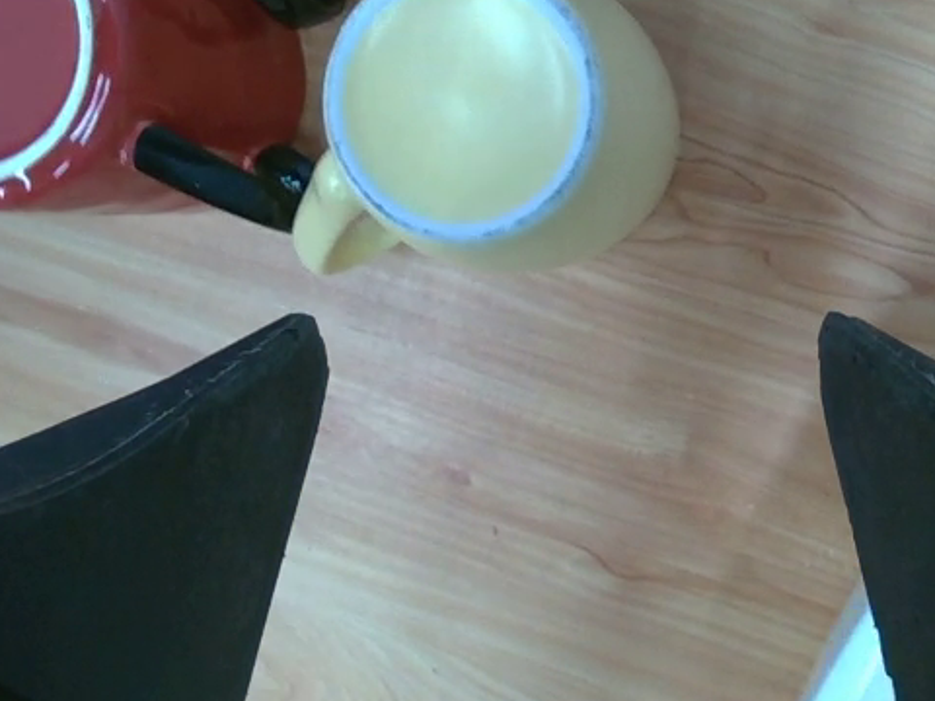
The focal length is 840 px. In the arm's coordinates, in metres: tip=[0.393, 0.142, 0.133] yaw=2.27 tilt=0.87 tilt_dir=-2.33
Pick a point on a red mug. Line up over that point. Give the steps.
Red mug: at (67, 59)
Where the gripper would land: (608, 281)
Error right in the image ~ -0.117 m
Error up in the image ~ 0.058 m
Image right, in the arm's axes = (cos(yaw), sin(yaw)) = (cos(2.27), sin(2.27)) = (-0.644, 0.765)
Image up, in the arm's axes = (-sin(yaw), cos(yaw)) = (-0.765, -0.644)
Move = error right * image right + error up * image up = -0.117 * (-0.644, 0.765) + 0.058 * (-0.765, -0.644) = (0.031, -0.127) m
Target = tip + move = (0.393, 0.142) + (0.031, -0.127) = (0.424, 0.015) m
Length of the move = sqrt(0.031**2 + (-0.127)**2) = 0.131 m
Already lined up (within 0.02 m)? 0.131 >= 0.02, so no
